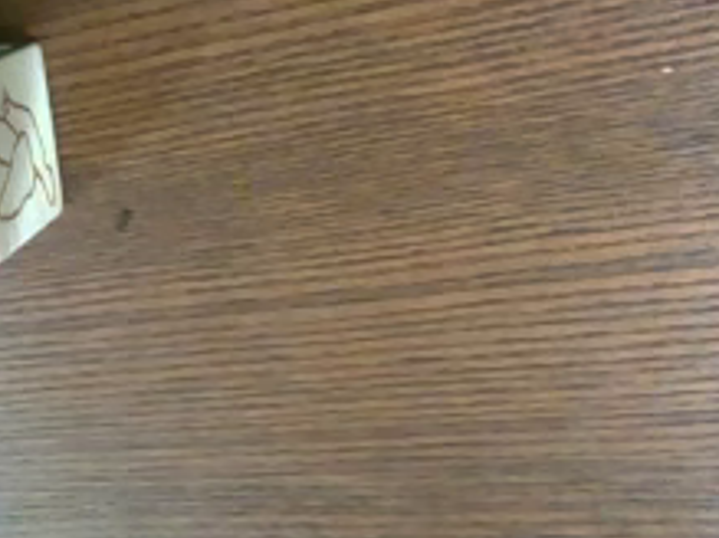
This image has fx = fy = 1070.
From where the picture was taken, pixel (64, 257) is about one hundred eighty-seven millimetres away.
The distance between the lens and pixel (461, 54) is one hundred sixty-six millimetres.
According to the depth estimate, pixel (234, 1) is one hundred sixty-seven millimetres from the camera.
